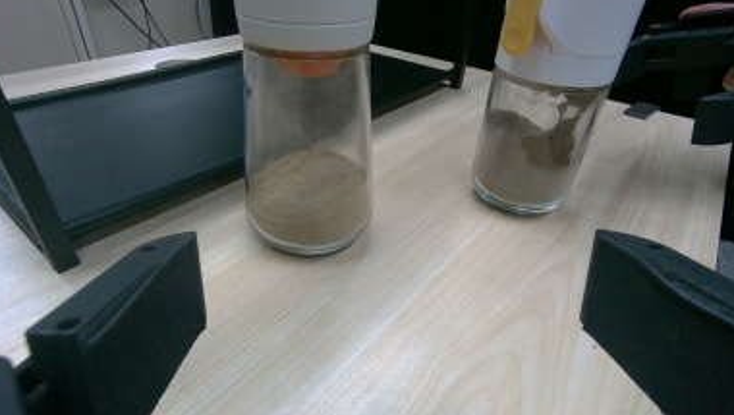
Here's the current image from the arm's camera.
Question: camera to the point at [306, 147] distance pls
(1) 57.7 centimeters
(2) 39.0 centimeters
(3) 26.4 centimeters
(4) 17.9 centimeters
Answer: 4

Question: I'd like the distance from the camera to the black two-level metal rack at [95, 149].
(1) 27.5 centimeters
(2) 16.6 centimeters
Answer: 1

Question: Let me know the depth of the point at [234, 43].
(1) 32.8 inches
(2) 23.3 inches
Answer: 2

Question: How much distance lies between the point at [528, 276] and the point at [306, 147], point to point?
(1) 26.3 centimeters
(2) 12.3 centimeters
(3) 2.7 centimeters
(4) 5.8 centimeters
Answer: 2

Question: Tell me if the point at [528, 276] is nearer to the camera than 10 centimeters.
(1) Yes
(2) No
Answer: 2

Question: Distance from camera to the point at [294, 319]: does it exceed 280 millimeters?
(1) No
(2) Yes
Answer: 1

